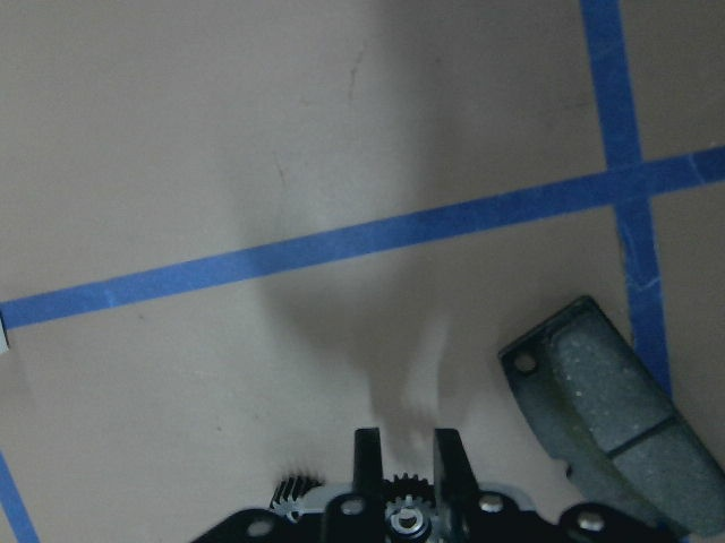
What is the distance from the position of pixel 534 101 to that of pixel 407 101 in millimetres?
33

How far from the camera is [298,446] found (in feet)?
0.57

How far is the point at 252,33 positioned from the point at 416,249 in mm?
75

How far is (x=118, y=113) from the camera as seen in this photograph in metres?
0.15

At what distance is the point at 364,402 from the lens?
0.17 m

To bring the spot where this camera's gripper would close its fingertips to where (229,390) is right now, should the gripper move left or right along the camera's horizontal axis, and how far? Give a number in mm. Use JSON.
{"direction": "left", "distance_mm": 57}

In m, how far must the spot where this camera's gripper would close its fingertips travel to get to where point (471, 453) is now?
0.02

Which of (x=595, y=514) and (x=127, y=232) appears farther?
(x=127, y=232)

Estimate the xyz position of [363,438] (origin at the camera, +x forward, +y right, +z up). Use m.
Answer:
(0.151, -0.001, -0.047)

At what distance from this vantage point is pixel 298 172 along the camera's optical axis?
15.3 centimetres

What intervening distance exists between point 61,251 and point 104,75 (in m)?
0.06

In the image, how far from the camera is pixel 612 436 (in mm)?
152

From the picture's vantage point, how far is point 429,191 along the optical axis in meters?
0.15

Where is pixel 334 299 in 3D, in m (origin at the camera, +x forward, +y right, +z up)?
(0.161, -0.009, -0.008)

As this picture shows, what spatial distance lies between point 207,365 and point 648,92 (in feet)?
0.50

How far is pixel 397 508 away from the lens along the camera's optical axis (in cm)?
15.2

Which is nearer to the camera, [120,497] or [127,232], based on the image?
[127,232]

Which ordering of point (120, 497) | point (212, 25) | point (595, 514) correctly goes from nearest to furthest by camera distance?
point (595, 514) < point (212, 25) < point (120, 497)

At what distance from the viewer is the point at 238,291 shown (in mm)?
164

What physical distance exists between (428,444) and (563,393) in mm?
45

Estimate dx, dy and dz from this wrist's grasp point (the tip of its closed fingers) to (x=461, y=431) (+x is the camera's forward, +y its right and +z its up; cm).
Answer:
(0.5, 1.8, 0.8)

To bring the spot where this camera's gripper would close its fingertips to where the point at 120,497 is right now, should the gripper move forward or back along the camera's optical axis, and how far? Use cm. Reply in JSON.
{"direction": "forward", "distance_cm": 2.8}

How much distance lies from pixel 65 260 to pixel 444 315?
12.1 centimetres

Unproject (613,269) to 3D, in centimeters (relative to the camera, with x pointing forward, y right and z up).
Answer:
(14.8, 7.0, 0.1)

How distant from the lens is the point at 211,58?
0.483 ft

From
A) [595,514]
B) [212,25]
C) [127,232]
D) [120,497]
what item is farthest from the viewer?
[120,497]
